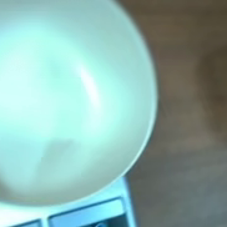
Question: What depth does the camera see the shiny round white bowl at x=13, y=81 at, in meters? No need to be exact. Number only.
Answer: 0.32

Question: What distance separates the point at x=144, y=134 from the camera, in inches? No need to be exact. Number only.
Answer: 11

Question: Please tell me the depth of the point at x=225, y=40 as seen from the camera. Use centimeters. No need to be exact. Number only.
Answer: 48

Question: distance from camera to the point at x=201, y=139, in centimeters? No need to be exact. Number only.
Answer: 42

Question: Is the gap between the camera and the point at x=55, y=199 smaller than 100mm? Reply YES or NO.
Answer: NO.

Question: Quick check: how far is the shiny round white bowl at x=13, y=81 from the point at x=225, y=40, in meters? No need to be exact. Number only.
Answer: 0.27

